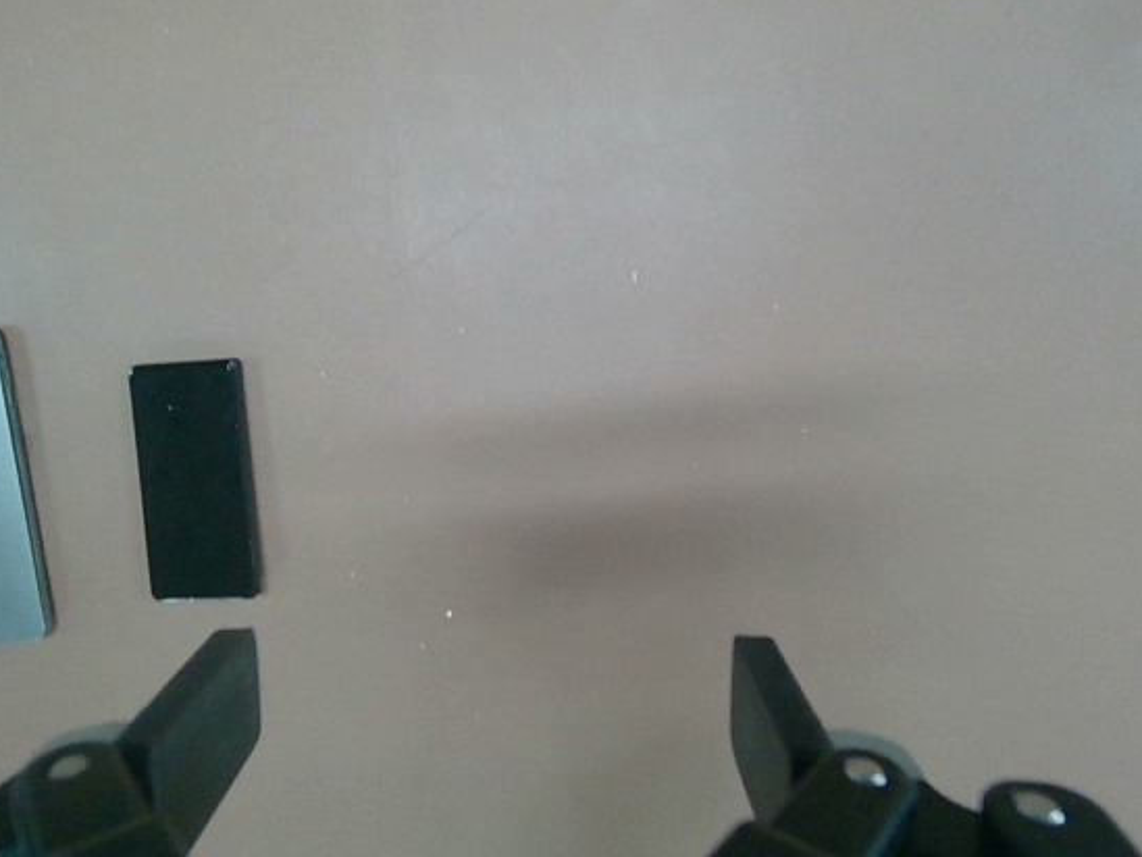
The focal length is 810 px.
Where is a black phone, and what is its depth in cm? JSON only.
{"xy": [188, 404], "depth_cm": 51.3}
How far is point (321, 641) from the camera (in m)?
0.536
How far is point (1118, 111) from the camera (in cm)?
48.2
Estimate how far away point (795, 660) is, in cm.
52.5
